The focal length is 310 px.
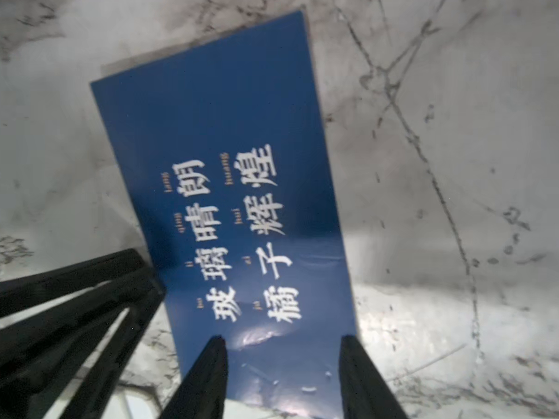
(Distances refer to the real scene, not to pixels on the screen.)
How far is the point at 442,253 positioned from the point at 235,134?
8.2 centimetres

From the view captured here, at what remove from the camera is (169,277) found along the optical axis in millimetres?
149

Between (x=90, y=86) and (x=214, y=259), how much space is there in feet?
0.30

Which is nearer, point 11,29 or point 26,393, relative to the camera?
point 26,393

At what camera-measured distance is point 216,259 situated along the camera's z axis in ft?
0.45

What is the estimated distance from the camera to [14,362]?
0.342 ft

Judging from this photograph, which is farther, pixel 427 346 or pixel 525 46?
pixel 427 346

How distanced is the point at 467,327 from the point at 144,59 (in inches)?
6.00

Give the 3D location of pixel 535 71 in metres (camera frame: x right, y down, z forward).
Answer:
(0.069, -0.035, 0.079)

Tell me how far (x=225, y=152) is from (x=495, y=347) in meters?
0.11

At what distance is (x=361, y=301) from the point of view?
4.61 inches

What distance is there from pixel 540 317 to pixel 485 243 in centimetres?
2.7

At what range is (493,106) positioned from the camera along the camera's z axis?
0.279 ft

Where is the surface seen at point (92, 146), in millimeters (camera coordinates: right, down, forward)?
(-89, -29, 147)

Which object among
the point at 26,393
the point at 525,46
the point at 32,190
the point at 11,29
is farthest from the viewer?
the point at 32,190

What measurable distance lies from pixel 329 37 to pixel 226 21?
0.127ft

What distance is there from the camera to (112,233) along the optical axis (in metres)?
0.16

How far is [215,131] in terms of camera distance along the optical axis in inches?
4.68

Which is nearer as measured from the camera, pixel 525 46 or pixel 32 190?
pixel 525 46

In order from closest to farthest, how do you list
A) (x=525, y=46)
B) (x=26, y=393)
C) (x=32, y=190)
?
(x=525, y=46), (x=26, y=393), (x=32, y=190)

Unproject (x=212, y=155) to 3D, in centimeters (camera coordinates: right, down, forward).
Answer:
(-2.7, -2.1, 12.2)

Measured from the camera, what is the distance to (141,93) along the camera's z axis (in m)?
0.13

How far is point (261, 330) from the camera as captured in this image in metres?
0.14
